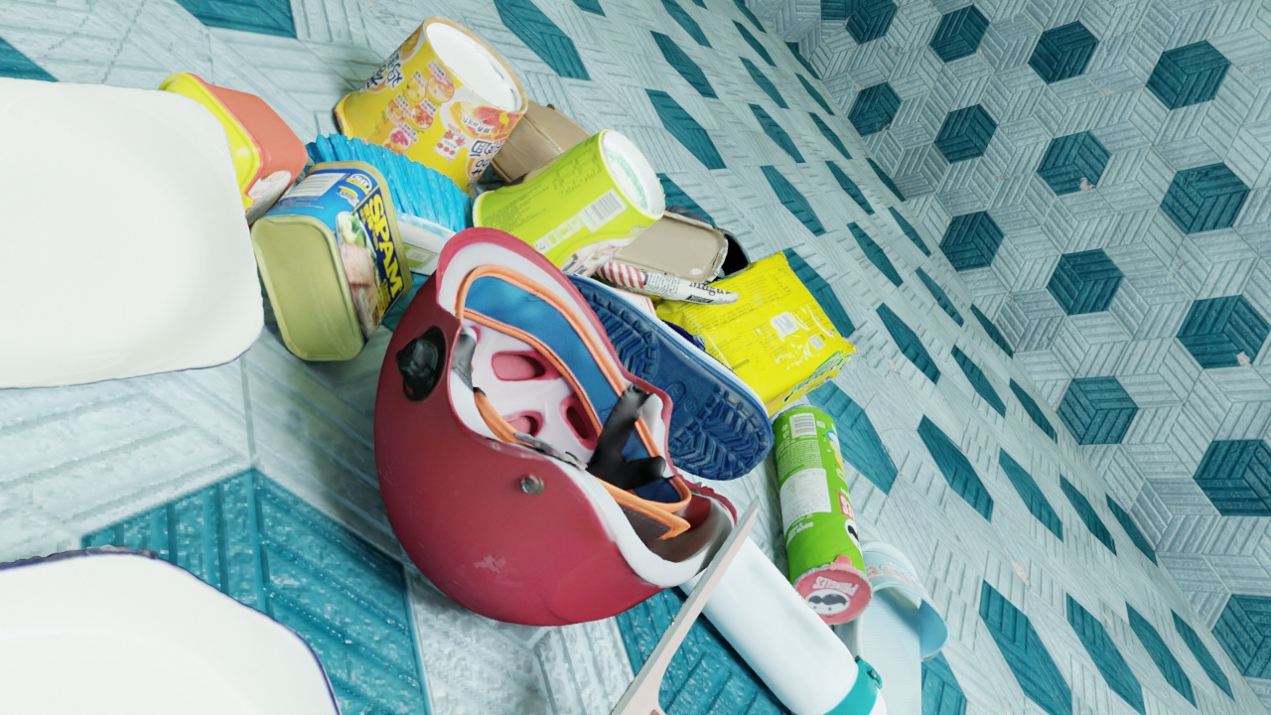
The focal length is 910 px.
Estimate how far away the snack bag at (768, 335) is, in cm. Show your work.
Opposite edges: (719, 279), (805, 395)
True size across the view ~ 15.0 cm
Size in pixels = sqrt((805 - 719)**2 + (395 - 279)**2) = 144 px
Depth = focal length * true size / size in pixels = 910 * 15.0 / 144 = 94.8 cm
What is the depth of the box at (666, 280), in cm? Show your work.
Opposite edges: (595, 270), (738, 298)
True size across the view ~ 13.3 cm
Size in pixels = sqrt((738 - 595)**2 + (298 - 270)**2) = 146 px
Depth = focal length * true size / size in pixels = 910 * 13.3 / 146 = 82.9 cm
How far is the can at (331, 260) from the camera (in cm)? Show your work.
Opposite edges: (331, 162), (331, 361)
True size across the view ~ 12.4 cm
Size in pixels = 361 - 162 = 199 px
Depth = focal length * true size / size in pixels = 910 * 12.4 / 199 = 56.7 cm
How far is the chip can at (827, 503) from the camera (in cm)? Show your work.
Opposite edges: (791, 408), (838, 624)
True size across the view ~ 21.3 cm
Size in pixels = sqrt((838 - 791)**2 + (624 - 408)**2) = 221 px
Depth = focal length * true size / size in pixels = 910 * 21.3 / 221 = 87.7 cm
